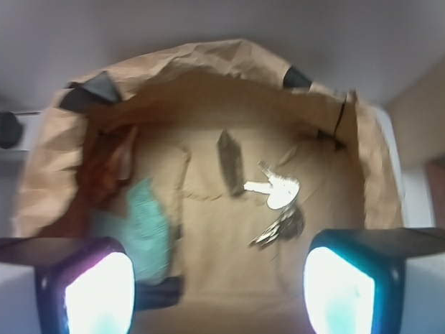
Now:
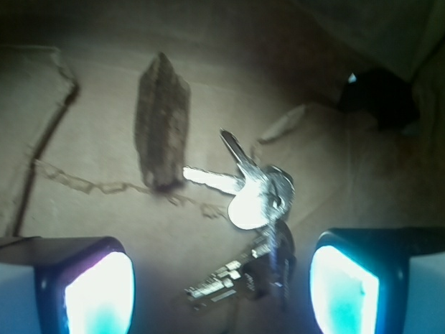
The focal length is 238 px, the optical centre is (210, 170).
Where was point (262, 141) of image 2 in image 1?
[279, 165]
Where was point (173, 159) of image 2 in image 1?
[239, 181]
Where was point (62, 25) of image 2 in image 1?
[175, 124]
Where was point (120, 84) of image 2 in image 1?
[207, 148]
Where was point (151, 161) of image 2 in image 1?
[232, 184]
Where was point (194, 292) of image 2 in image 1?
[257, 239]
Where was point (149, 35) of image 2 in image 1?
[216, 122]
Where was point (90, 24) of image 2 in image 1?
[188, 122]
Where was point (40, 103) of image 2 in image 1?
[174, 164]
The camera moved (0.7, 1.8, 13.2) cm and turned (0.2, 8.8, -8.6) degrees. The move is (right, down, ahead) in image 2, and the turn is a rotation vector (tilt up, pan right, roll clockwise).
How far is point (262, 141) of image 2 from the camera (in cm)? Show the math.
In image 1: (279, 165)
Lens distortion: small
Without the rotation = (279, 165) rotated by (-0.2, -8.8, 8.6) degrees = (241, 173)
Shift in y = 173 − 141 = 32 px
Pixels from centre = 173 − 170 = 3 px
Depth = (focal length × move down − pixels from centre × move ahead) / shift = (238 × 1.8 − 3 × 13.2) / 32 = (428.4 − 39.6) / 32 = 388.8 / 32 = 12.2 cm
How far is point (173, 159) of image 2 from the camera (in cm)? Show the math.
In image 1: (239, 181)
Lens distortion: small
Without the rotation = (239, 181) rotated by (-0.2, -8.8, 8.6) degrees = (200, 183)
Shift in x = 200 − 173 = 27 px
Pixels from centre = 200 − 210 = -10 px
Depth = (focal length × move right − pixels from centre × move ahead) / shift = (238 × 0.7 − (-10) × 13.2) / 27 = (166.6 − (-132)) / 27 = 298.6 / 27 = 11.1 cm
